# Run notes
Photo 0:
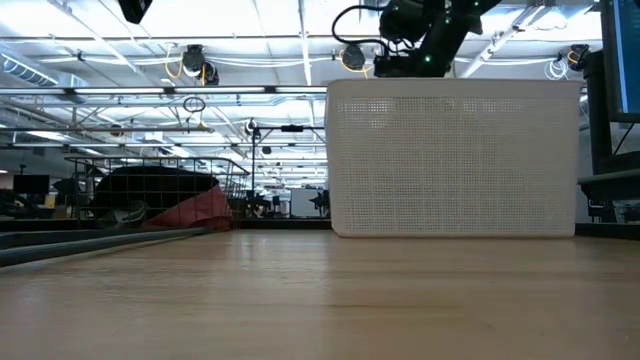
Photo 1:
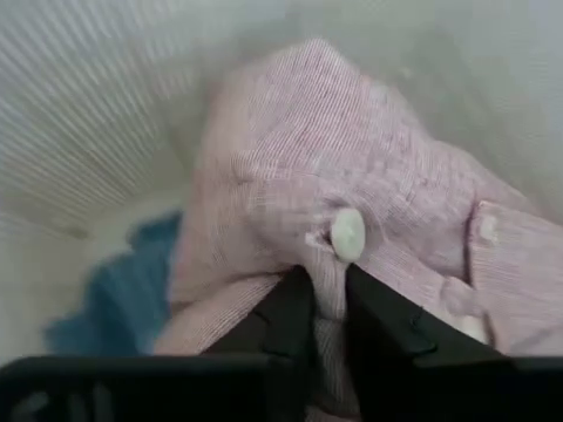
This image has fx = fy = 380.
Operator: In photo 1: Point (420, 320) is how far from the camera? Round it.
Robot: Approximately 3 inches.
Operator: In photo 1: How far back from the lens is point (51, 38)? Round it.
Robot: 5 inches, roughly.
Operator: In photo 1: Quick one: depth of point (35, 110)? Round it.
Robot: The camera is 6 inches from point (35, 110).
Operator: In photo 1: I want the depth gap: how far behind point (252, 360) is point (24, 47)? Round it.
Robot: My estimate is 3 inches.
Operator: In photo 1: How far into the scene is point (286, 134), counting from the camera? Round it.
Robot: It's about 4 inches away.
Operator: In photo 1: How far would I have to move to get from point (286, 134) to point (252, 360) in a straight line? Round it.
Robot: Straight line: 3 inches.
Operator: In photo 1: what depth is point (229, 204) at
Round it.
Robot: 4 inches.
